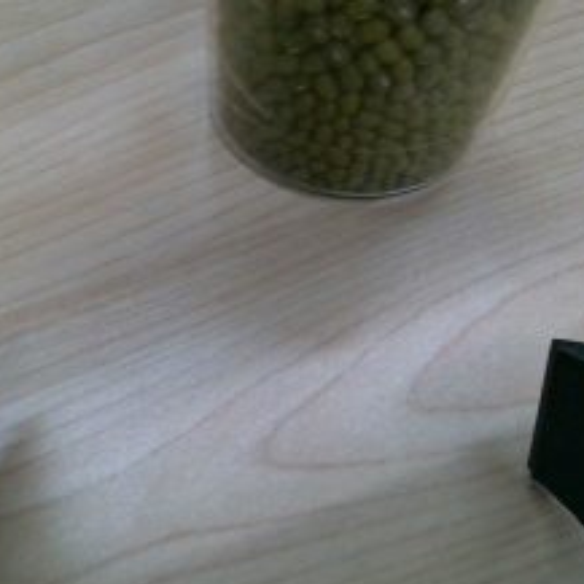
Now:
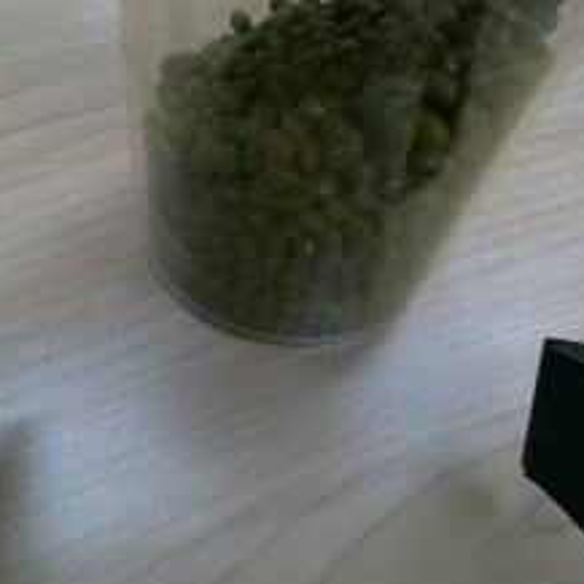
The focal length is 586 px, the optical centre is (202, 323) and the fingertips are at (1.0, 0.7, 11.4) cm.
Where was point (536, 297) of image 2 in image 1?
[582, 147]
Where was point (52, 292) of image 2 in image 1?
[140, 172]
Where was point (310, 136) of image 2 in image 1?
out of view
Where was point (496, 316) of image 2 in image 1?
[546, 166]
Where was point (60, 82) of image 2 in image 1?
[122, 2]
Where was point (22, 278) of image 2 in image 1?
[112, 163]
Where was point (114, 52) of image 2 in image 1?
out of view
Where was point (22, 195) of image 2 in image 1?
[101, 96]
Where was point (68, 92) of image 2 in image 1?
[131, 9]
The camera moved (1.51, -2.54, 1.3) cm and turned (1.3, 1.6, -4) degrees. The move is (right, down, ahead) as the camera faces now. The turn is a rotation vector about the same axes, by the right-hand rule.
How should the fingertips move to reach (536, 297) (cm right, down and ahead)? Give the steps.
Same point in image 1: (582, 147)
Lens distortion: small
Without the rotation = (582, 147) rotated by (-1.3, -1.6, 4) degrees = (568, 190)
Disparity in y = 190 - 297 = -107 px
Pixels from centre = 190 - 323 = -133 px
Depth = (focal length * move down - pixels from centre * move ahead) / disparity = (586 * (-2.54) - (-133) * 1.3) / (-107) = (-1488.44 - (-172.9)) / (-107) = -1315.54 / (-107) = 12.3 cm
Right of the camera = (x - centre x) * depth / focal length = (536 - 202) * 12.3 / 586 = 7.0 cm
Down from the camera = (y - centre y) * depth / focal length = (297 - 323) * 12.3 / 586 = -0.5 cm
From the fingertips = (right, down, depth) - fingertips = (7.0, -0.5, 12.3) - (1.0, 0.7, 11.4) = (6.0, -1.2, 0.9) cm
Between the fingers? no
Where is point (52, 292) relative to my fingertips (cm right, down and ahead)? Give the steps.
Same point in image 1: (140, 172)
Lens distortion: small
Without the rotation = (140, 172) rotated by (-1.3, -1.6, 4) degrees = (134, 181)
Disparity in y = 181 - 292 = -111 px
Pixels from centre = 181 - 323 = -142 px
Depth = (focal length * move down - pixels from centre * move ahead) / disparity = (586 * (-2.54) - (-142) * 1.3) / (-111) = (-1488.44 - (-184.6)) / (-111) = -1303.84 / (-111) = 11.7 cm
Right of the camera = (x - centre x) * depth / focal length = (52 - 202) * 11.7 / 586 = -3.0 cm
Down from the camera = (y - centre y) * depth / focal length = (292 - 323) * 11.7 / 586 = -0.6 cm
From the fingertips = (right, down, depth) - fingertips = (-3.0, -0.6, 11.7) - (1.0, 0.7, 11.4) = (-4.0, -1.3, 0.3) cm
Between the fingers? maybe
